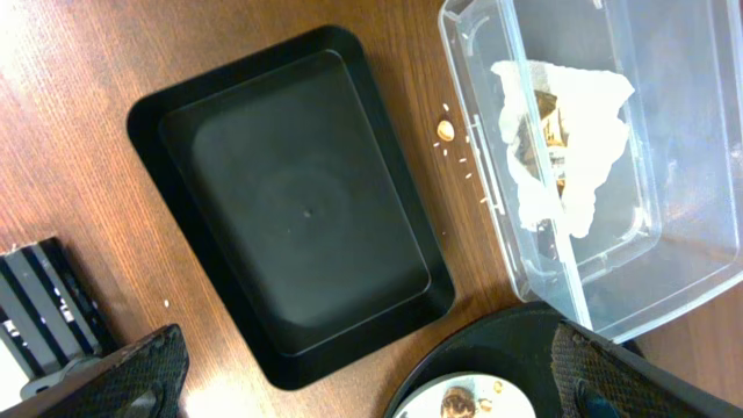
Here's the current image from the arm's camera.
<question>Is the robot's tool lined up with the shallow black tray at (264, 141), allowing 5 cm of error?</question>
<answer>No</answer>
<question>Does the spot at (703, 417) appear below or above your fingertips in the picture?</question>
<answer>Below</answer>
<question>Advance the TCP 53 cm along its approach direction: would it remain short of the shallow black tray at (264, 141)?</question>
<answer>No</answer>
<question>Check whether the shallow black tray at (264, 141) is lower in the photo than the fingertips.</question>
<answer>No</answer>
